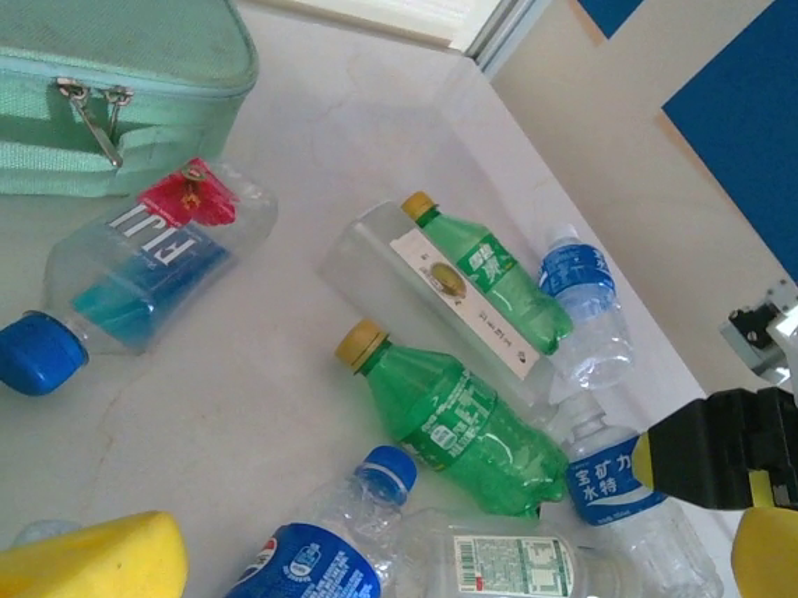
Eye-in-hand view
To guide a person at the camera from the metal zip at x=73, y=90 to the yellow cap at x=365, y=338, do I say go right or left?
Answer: right
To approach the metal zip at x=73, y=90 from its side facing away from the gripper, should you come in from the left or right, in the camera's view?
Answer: left
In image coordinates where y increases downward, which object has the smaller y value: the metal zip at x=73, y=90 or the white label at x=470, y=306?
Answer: the metal zip
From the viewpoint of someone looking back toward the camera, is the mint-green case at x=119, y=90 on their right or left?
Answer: right
